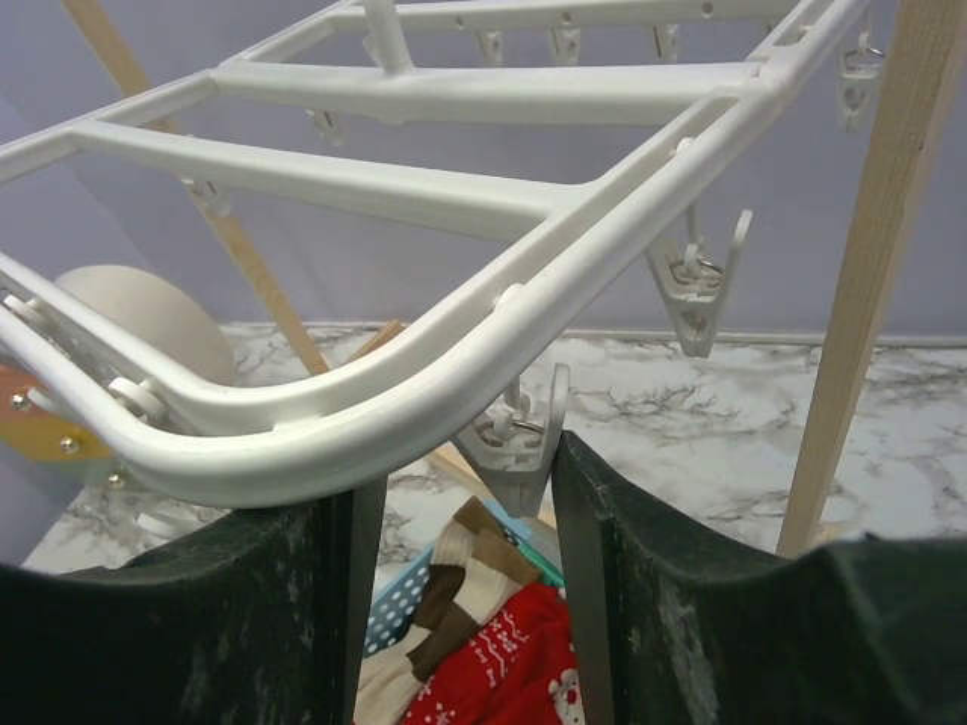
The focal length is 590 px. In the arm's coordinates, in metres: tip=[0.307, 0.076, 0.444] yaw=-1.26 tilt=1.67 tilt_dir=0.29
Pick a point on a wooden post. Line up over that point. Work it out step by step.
Wooden post: at (928, 49)
Where the gripper would land: below the picture
Offset right in the picture ≈ 0.117 m
Offset up in the picture ≈ 0.046 m
Picture right, in the arm's axes = (cos(yaw), sin(yaw)) = (cos(-1.26), sin(-1.26)) = (0.306, -0.952)
Picture up, in the arm's axes = (-sin(yaw), cos(yaw)) = (0.952, 0.306)
Move = offset right × picture right + offset up × picture up = 0.117 × (0.306, -0.952) + 0.046 × (0.952, 0.306) = (0.080, -0.097) m
Target = tip + move = (0.307, 0.076) + (0.080, -0.097) = (0.387, -0.021) m
Length of the move = √(0.080² + (-0.097)²) = 0.126 m
Lined up already (within 0.02 m)? 0.126 ≥ 0.02, so no
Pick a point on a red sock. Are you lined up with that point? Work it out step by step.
Red sock: at (469, 678)
Where the gripper would land: below the picture
Offset right in the picture ≈ -0.102 m
Offset up in the picture ≈ 0.066 m
Picture right, in the arm's axes = (cos(yaw), sin(yaw)) = (cos(-1.26), sin(-1.26)) = (0.306, -0.952)
Picture up, in the arm's axes = (-sin(yaw), cos(yaw)) = (0.952, 0.306)
Move = offset right × picture right + offset up × picture up = -0.102 × (0.306, -0.952) + 0.066 × (0.952, 0.306) = (0.032, 0.117) m
Target = tip + move = (0.307, 0.076) + (0.032, 0.117) = (0.339, 0.193) m
Length of the move = √(0.032² + 0.117²) = 0.121 m
Lined up (within 0.02 m)? 0.121 ≥ 0.02, so no
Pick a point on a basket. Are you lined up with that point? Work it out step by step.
Basket: at (390, 615)
Where the gripper would land: below the picture
Offset right in the picture ≈ -0.178 m
Offset up in the picture ≈ 0.129 m
Picture right, in the arm's axes = (cos(yaw), sin(yaw)) = (cos(-1.26), sin(-1.26)) = (0.306, -0.952)
Picture up, in the arm's axes = (-sin(yaw), cos(yaw)) = (0.952, 0.306)
Move = offset right × picture right + offset up × picture up = -0.178 × (0.306, -0.952) + 0.129 × (0.952, 0.306) = (0.068, 0.209) m
Target = tip + move = (0.307, 0.076) + (0.068, 0.209) = (0.375, 0.285) m
Length of the move = √(0.068² + 0.209²) = 0.220 m
Lined up (within 0.02 m)? 0.220 ≥ 0.02, so no
